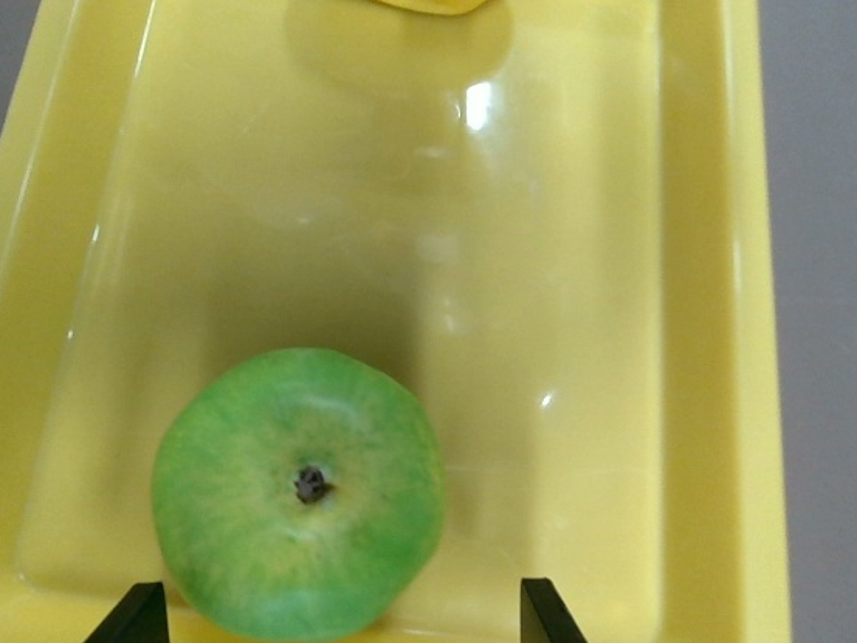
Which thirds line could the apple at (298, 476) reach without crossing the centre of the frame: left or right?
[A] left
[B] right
A
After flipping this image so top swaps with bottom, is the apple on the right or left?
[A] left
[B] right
A
